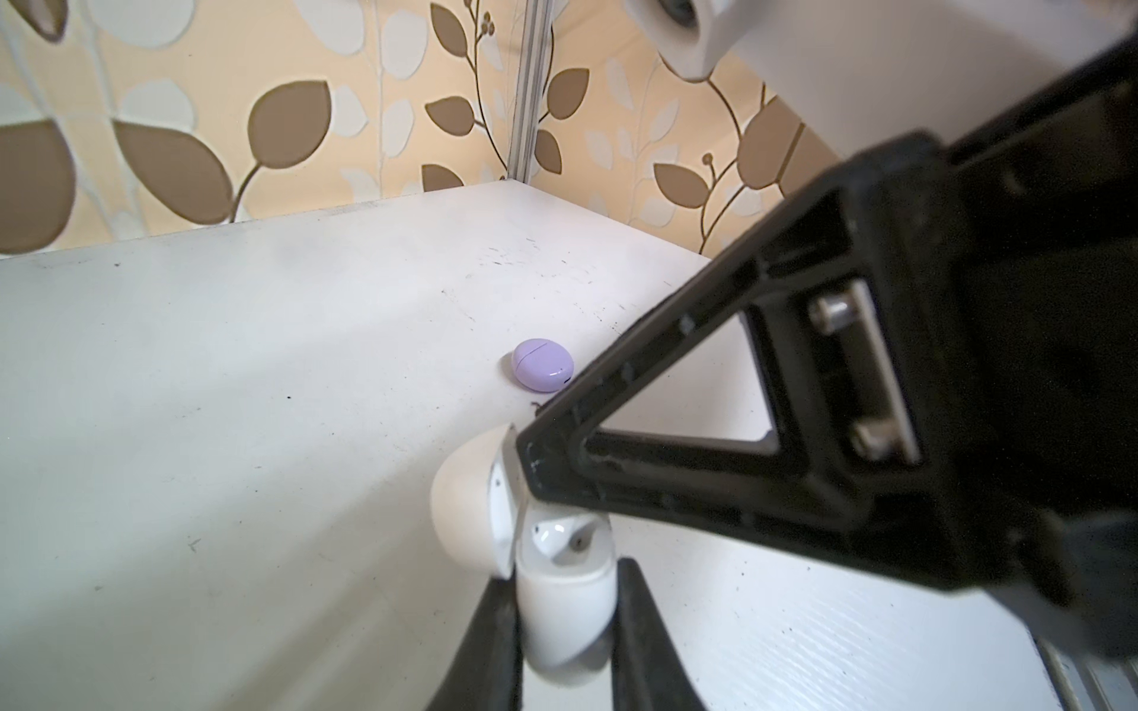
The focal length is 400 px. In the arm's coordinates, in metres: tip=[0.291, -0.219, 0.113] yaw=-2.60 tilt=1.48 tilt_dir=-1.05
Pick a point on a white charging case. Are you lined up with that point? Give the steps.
White charging case: at (563, 606)
Where the gripper would land if it went straight down: (565, 583)
Offset right in the picture ≈ -0.004 m
Offset up in the picture ≈ -0.014 m
Picture right, in the arm's axes = (cos(yaw), sin(yaw)) = (cos(-2.60), sin(-2.60)) = (-0.857, -0.516)
Picture up, in the arm's axes = (-sin(yaw), cos(yaw)) = (0.516, -0.857)
Move = offset right × picture right + offset up × picture up = -0.004 × (-0.857, -0.516) + (-0.014) × (0.516, -0.857) = (-0.004, 0.014) m
Goal = tip + move = (0.291, -0.219) + (-0.004, 0.014) = (0.287, -0.205) m
Distance to move = √((-0.004)² + 0.014²) = 0.015 m
Lined up (within 0.02 m)? 0.015 < 0.02, so yes
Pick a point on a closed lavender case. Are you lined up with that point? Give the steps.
Closed lavender case: at (541, 372)
Where the gripper would land if it went straight down: (565, 583)
Offset right in the picture ≈ -0.004 m
Offset up in the picture ≈ 0.194 m
Picture right, in the arm's axes = (cos(yaw), sin(yaw)) = (cos(-2.60), sin(-2.60)) = (-0.857, -0.516)
Picture up, in the arm's axes = (-sin(yaw), cos(yaw)) = (0.516, -0.857)
Move = offset right × picture right + offset up × picture up = -0.004 × (-0.857, -0.516) + 0.194 × (0.516, -0.857) = (0.104, -0.164) m
Goal = tip + move = (0.291, -0.219) + (0.104, -0.164) = (0.395, -0.383) m
Distance to move = √(0.104² + (-0.164)²) = 0.194 m
Lined up (within 0.02 m)? 0.194 ≥ 0.02, so no
